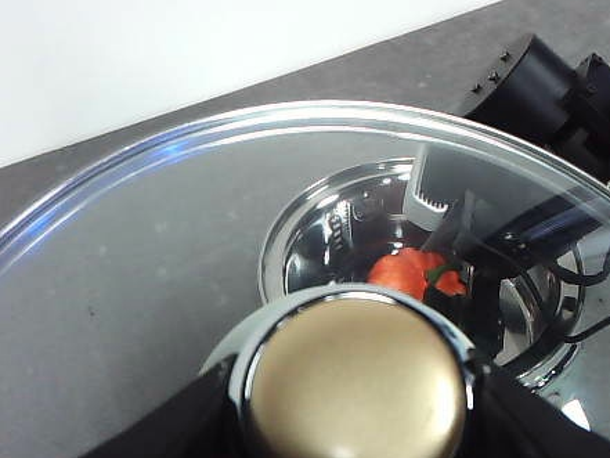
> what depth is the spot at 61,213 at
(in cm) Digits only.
21.6
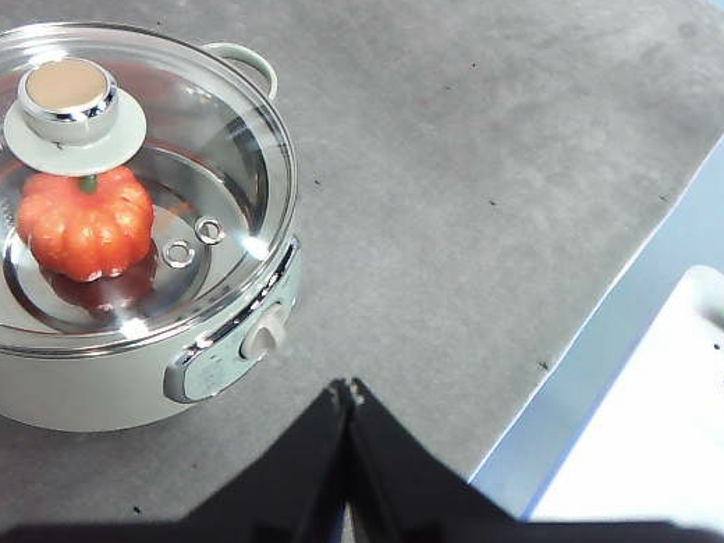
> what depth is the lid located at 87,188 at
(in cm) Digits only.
36.6
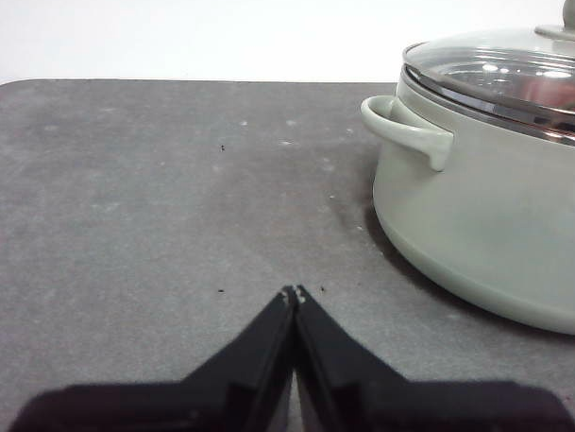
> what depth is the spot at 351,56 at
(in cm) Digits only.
77.5
